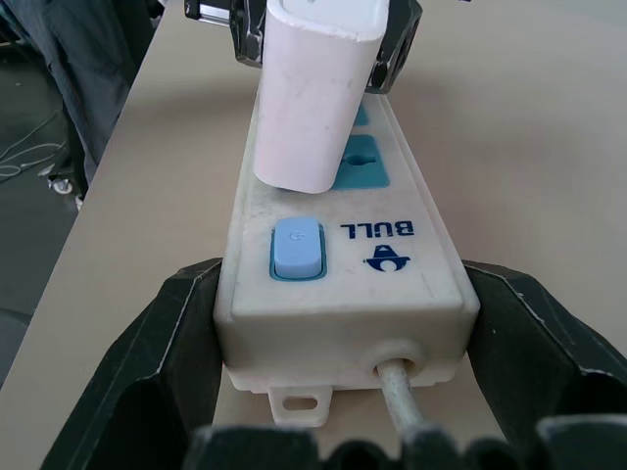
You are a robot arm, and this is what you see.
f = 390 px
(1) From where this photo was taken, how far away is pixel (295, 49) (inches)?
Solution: 3 inches
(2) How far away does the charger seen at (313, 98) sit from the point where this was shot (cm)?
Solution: 9 centimeters
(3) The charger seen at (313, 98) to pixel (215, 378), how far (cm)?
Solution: 6 centimeters
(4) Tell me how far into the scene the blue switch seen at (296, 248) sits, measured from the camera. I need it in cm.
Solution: 9 centimeters
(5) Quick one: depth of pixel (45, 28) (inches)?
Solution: 29 inches
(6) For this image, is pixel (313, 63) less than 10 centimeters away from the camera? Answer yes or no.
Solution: Yes
